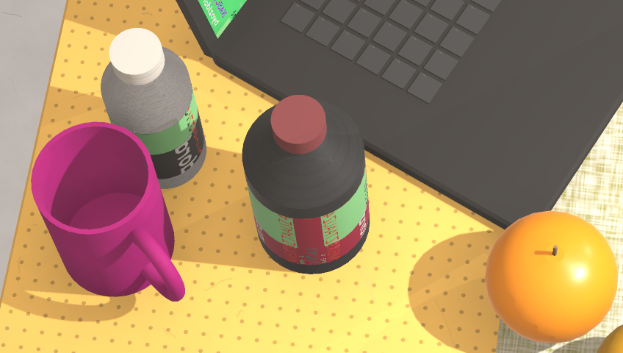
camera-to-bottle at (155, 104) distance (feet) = 3.7
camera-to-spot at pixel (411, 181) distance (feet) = 4.0
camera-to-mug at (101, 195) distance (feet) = 4.0
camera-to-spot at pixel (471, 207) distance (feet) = 3.9
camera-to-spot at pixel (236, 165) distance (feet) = 4.0
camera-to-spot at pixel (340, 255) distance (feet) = 3.8
